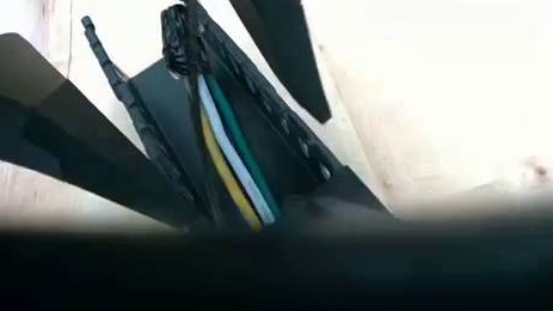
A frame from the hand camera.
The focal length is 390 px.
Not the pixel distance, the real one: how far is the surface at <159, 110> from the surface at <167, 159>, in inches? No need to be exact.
1 in
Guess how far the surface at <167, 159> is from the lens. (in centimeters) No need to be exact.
13 cm
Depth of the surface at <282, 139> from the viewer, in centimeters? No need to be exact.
12 cm
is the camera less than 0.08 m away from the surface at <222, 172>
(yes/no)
no
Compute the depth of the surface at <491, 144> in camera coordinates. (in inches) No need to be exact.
5 in
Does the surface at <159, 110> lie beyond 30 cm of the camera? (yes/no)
no
